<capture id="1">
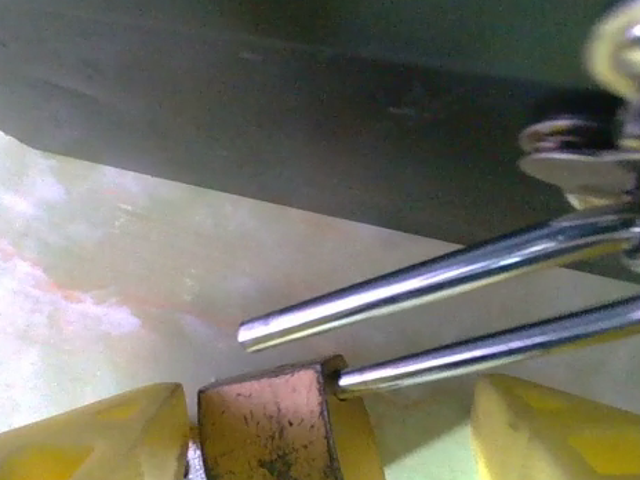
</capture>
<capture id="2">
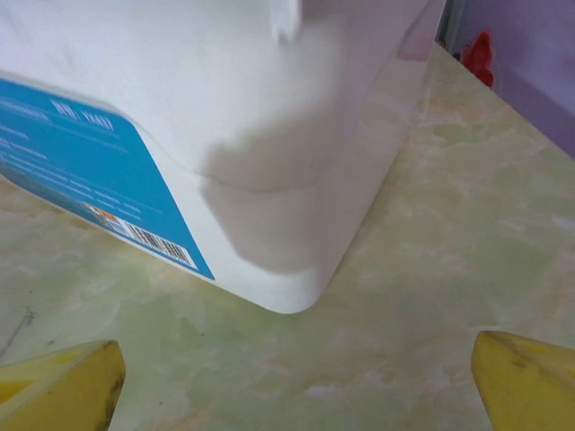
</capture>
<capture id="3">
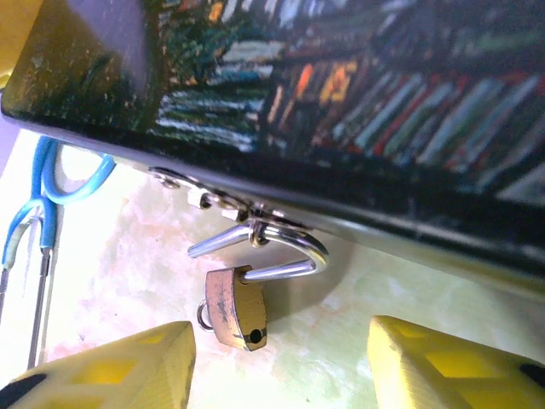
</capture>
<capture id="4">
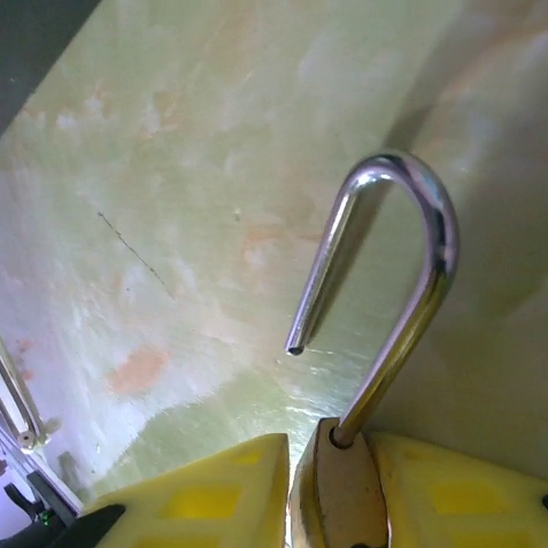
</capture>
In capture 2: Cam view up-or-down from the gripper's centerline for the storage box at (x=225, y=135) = up
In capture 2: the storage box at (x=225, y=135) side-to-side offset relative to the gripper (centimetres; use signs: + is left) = +1.7
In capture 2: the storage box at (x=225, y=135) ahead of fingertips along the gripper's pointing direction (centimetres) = 1.3
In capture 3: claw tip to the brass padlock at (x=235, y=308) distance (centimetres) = 3.0
